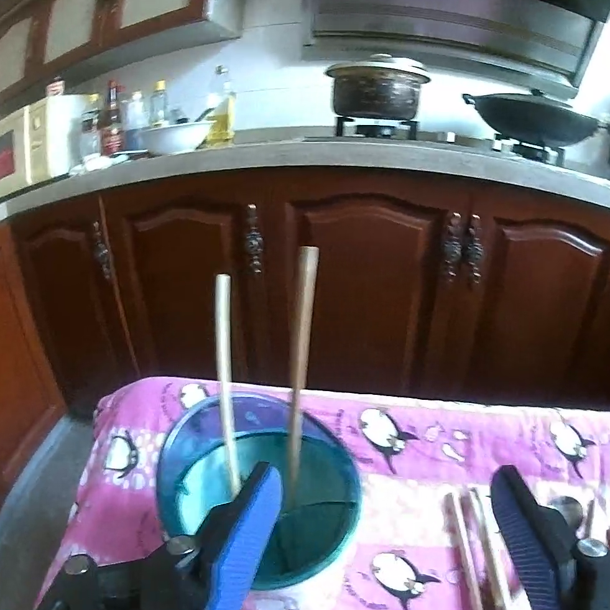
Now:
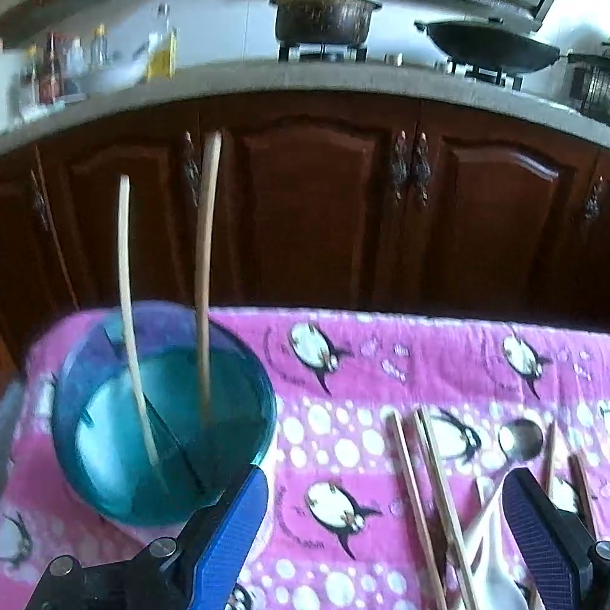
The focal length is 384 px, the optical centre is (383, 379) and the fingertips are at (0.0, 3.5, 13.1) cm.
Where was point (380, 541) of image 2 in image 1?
[437, 605]
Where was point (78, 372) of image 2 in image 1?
[179, 444]
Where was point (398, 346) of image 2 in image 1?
[457, 432]
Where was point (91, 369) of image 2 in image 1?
[191, 442]
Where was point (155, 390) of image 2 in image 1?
[245, 467]
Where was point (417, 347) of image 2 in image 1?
[475, 433]
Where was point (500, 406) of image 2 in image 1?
[547, 486]
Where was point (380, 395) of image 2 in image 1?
[440, 475]
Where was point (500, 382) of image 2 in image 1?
[548, 464]
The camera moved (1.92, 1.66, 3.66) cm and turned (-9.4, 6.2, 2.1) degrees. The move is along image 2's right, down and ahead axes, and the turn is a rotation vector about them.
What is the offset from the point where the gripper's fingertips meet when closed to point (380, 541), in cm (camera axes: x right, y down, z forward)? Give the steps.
Match in image 1: (437, 605)
Lens distortion: too large to triangulate
Depth ≈ 24.9 cm
Right of the camera ≈ -0.2 cm
Down from the camera ≈ 11.2 cm
From the fingertips = (right, down, depth) - fingertips = (-0.2, 11.2, 24.9) - (0.0, 3.5, 13.1) = (-0.2, 7.7, 11.8) cm
Between the fingers? no
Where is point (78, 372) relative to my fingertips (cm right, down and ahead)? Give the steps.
Match in image 1: (179, 444)
Lens distortion: too large to triangulate
Depth ≈ 15.6 cm
Right of the camera ≈ -16.3 cm
Down from the camera ≈ -0.3 cm
From the fingertips = (right, down, depth) - fingertips = (-16.3, -0.3, 15.6) - (0.0, 3.5, 13.1) = (-16.3, -3.8, 2.5) cm
Between the fingers? no
